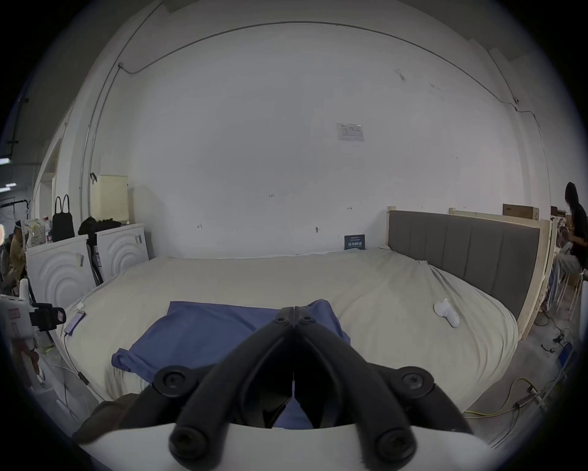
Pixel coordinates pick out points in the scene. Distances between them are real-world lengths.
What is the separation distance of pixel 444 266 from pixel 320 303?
657mm

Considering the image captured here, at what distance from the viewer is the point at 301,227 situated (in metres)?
1.355

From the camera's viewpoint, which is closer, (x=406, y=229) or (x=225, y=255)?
(x=406, y=229)

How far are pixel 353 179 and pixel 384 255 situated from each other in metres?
0.639

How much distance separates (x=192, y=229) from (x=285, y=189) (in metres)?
0.873

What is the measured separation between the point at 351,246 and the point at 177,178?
1.647 meters

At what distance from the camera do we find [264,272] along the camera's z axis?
957mm

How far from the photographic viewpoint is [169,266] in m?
1.045

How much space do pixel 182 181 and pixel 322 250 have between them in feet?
4.463

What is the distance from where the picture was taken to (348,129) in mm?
1240

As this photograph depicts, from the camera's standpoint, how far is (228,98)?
3.865 feet

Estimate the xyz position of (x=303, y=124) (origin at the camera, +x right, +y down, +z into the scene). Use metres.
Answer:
(0.077, -0.904, 1.234)

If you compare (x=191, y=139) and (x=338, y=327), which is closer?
(x=338, y=327)

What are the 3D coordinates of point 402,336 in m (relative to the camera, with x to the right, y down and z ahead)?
(0.309, 0.286, 0.379)

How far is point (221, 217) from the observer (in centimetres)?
134.2

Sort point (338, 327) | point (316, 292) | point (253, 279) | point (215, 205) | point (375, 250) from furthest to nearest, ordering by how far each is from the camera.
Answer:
1. point (215, 205)
2. point (375, 250)
3. point (253, 279)
4. point (316, 292)
5. point (338, 327)

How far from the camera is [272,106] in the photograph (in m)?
1.203

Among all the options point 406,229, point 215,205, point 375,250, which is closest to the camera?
point 406,229

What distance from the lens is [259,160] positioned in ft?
4.189

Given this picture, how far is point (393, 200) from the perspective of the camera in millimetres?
1329

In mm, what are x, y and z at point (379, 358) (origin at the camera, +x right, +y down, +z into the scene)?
(213, 304, 329)

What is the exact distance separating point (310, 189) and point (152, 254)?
168.7 cm

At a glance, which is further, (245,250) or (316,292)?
(245,250)
